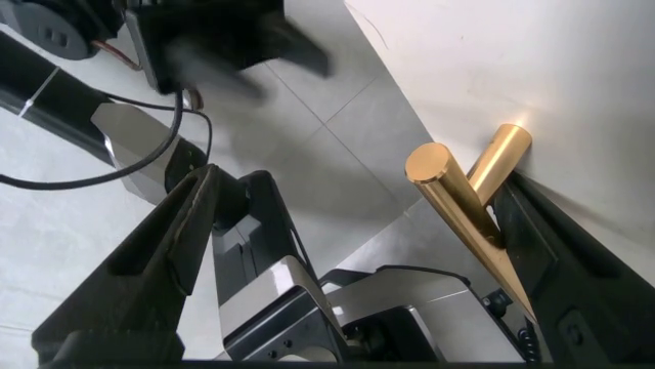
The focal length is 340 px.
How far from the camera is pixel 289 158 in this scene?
0.660m

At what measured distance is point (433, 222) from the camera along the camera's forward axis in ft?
2.827

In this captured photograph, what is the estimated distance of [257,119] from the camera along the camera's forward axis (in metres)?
0.588

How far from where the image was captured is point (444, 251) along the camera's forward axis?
2.715 feet

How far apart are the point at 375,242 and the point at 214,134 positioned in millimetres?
498

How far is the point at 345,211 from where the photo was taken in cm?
78.8

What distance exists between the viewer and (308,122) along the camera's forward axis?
0.615 meters

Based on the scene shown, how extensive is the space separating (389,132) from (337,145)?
0.349 feet

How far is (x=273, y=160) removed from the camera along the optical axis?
2.146 feet

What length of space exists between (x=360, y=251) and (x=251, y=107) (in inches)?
19.59

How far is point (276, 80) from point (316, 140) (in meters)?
0.144

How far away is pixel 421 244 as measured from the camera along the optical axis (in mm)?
876

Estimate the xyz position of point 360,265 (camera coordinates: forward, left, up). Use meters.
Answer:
(0.925, -0.091, -0.228)

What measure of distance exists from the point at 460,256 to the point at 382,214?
0.683 ft

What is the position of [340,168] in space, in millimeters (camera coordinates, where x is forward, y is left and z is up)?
(701, -26, 30)

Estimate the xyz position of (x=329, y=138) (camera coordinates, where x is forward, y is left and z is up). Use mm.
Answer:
(647, -3, 85)

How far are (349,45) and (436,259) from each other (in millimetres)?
557

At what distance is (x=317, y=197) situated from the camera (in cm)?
74.1
